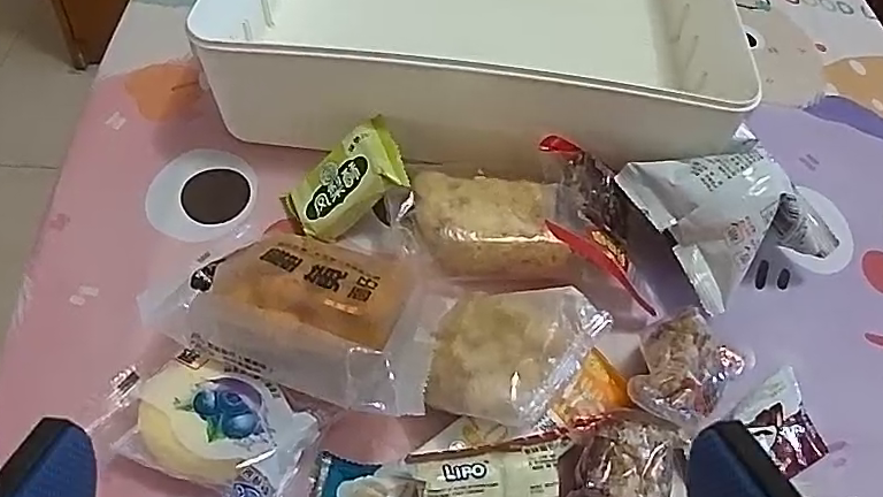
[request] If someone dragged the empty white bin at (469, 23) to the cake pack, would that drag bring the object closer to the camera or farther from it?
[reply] Closer.
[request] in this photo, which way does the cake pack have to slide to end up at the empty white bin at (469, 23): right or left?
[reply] Right.
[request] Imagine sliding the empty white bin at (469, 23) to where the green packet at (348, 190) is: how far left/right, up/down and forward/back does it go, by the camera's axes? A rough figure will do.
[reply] 0.08 metres left, 0.13 metres down, 0.13 metres back.
